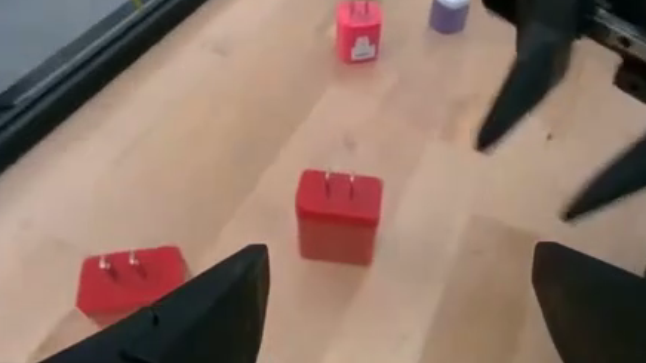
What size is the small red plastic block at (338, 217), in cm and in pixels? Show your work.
True span ≈ 4.3 cm
Edge pixels: (297, 212), (378, 222)
Span in pixels = √((378 - 297)² + (222 - 212)²) = 82 px
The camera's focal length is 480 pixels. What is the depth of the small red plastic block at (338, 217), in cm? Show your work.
Depth = focal length × true span / span in pixels = 480 × 4.3 / 82 = 25.2 cm
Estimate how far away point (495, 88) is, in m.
0.397
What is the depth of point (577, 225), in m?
0.317
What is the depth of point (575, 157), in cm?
35.4
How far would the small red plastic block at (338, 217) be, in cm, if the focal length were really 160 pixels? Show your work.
Depth = focal length × true span / span in pixels = 160 × 4.3 / 82 = 8.4 cm
